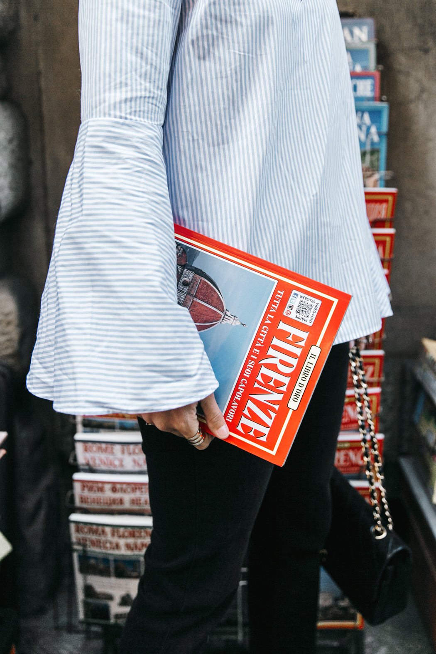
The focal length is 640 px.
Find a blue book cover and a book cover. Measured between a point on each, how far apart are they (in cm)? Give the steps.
Blue book cover: pixel (373, 134), depth ≈ 105.3 cm
Book cover: pixel (255, 339), depth ≈ 60.3 cm
Difference in the image plane ≈ 39.2 cm
Depth difference = 105.3 - 60.3 = 45.0 cm
Total distance = sqrt(difference in the image plane^2 + depth difference^2) = sqrt(39.2^2 + 45.0^2) = 59.7 cm
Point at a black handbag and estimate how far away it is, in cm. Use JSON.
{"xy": [366, 530], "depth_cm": 84.6}
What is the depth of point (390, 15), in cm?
116.0
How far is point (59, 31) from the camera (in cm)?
114.1
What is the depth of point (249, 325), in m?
0.602
